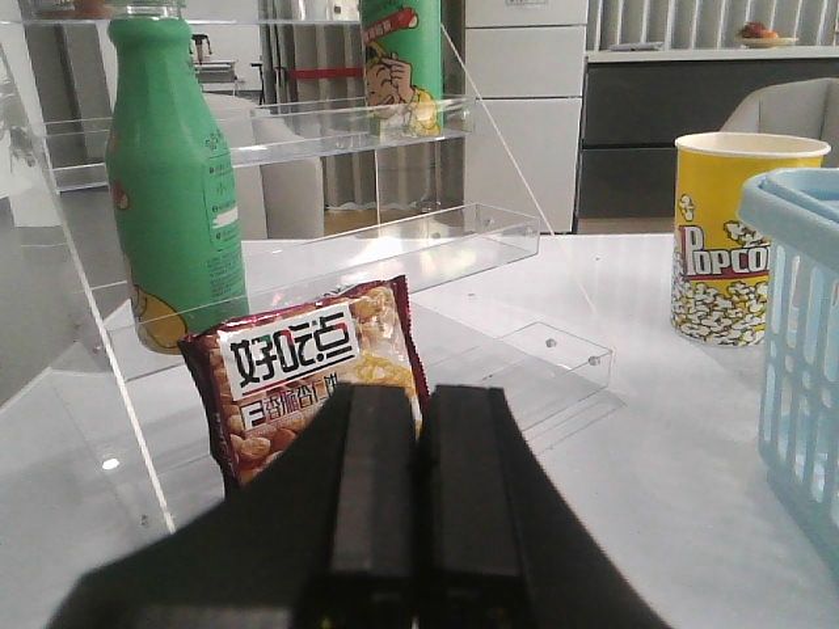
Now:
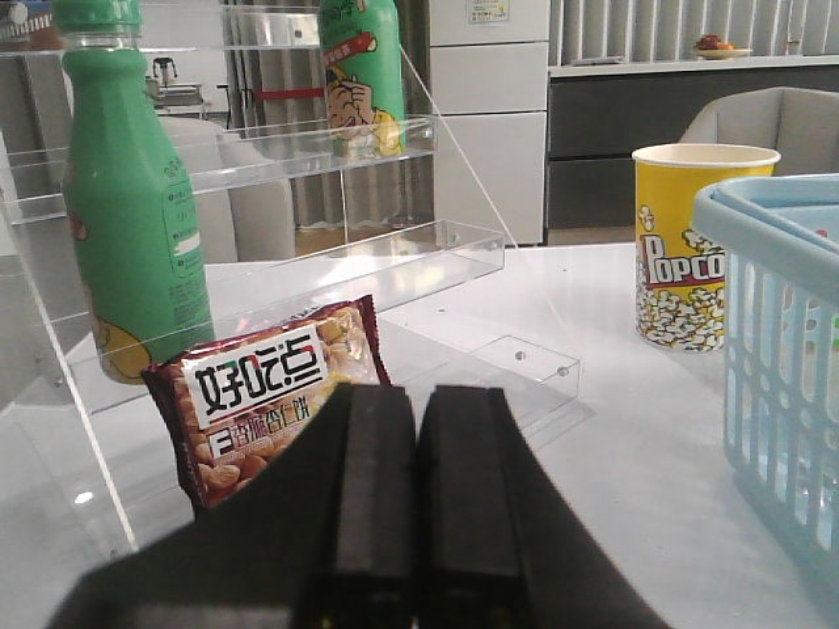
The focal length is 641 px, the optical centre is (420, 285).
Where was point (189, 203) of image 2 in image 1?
[228, 177]
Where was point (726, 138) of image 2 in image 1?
[769, 128]
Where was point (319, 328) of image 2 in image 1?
[352, 306]
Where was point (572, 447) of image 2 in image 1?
[600, 437]
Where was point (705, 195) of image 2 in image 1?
[754, 185]
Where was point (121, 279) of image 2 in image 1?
[160, 250]
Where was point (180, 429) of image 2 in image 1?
[214, 399]
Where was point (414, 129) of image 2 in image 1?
[452, 109]
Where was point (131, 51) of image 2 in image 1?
[176, 21]
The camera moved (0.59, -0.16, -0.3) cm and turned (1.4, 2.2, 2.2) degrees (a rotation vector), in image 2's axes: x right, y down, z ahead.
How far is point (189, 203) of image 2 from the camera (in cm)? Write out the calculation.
In image 1: (228, 177)
Lens distortion: small
Without the rotation = (228, 177) rotated by (-1.4, -2.2, -2.2) degrees = (198, 200)
Disparity in x = 198 - 189 = 9 px, too small to triangulate
Estimated depth: about 36.6 cm
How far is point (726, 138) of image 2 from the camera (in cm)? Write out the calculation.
In image 1: (769, 128)
Lens distortion: small
Without the rotation = (769, 128) rotated by (-1.4, -2.2, -2.2) degrees = (730, 135)
Disparity in x = 730 - 726 = 4 px, too small to triangulate
Estimated depth: about 162.6 cm
